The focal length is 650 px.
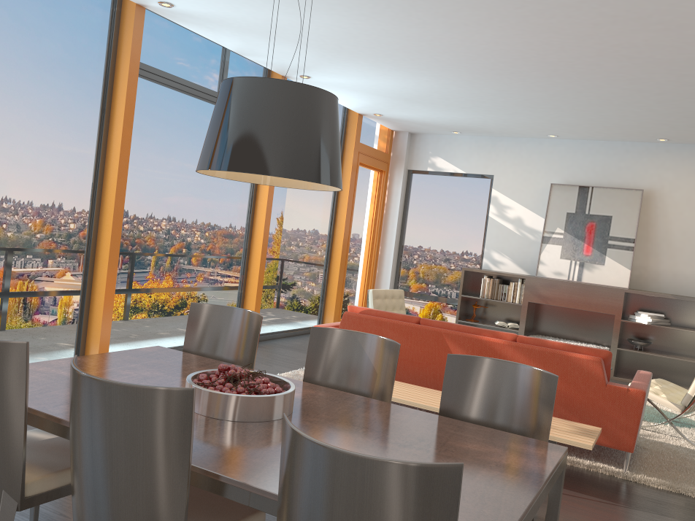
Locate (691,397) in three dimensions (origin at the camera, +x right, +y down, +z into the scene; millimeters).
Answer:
(2858, 1136, 5370)

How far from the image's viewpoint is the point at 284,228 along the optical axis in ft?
26.9

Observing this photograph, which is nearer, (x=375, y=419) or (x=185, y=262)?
(x=375, y=419)

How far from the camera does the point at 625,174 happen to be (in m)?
8.83

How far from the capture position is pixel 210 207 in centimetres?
689

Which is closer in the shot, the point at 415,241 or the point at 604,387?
the point at 604,387

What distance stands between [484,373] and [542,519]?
1.27 metres

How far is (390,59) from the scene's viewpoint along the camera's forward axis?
6194 mm

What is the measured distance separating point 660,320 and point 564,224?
1.78 m

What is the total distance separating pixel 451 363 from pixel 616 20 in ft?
10.1

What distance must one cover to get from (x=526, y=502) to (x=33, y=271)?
14.6ft

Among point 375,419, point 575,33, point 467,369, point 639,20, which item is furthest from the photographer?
point 575,33

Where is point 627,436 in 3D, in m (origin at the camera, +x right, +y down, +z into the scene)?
(1.90, 1.20, 4.40)

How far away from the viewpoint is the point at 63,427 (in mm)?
2180

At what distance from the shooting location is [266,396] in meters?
2.38

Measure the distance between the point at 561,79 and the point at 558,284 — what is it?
3.23 metres

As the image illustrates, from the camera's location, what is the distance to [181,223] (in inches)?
257

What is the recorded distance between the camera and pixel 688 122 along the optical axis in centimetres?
731

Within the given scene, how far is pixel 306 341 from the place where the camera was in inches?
327

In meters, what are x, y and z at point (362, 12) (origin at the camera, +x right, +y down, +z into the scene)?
(0.12, -1.91, 4.99)

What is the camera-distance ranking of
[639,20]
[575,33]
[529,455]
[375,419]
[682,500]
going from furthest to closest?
[575,33]
[639,20]
[682,500]
[375,419]
[529,455]

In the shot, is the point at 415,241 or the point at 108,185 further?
the point at 415,241

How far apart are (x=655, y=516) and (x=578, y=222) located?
563 centimetres
